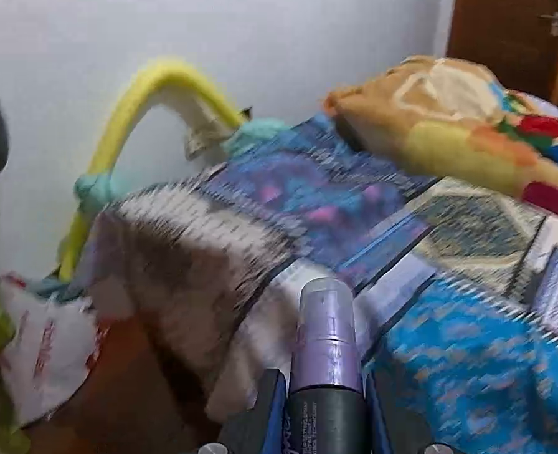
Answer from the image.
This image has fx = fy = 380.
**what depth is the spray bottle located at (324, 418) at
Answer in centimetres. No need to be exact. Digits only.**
9

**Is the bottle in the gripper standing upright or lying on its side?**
The bottle is held upright, with its cap pointing up.

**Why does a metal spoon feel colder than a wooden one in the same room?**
Metal conducts heat away from your hand faster than wood does.

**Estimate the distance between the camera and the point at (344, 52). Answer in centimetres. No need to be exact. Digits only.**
177

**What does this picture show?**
It shows a gripper holding a purple and black bottle in a room with a patchwork cover, a curved yellow tube and a patterned bundle of fabric.

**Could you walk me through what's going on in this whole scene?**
A gripper is holding a purple and black bottle in front of a bed-like surface covered with a colourful patchwork cloth. A yellow foam-like tube curves up against the pale wall on the left, with a white plastic bag below it. A bulky orange and yellow patterned bundle of fabric rests at the back right.

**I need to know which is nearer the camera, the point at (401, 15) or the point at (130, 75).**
point at (130, 75)

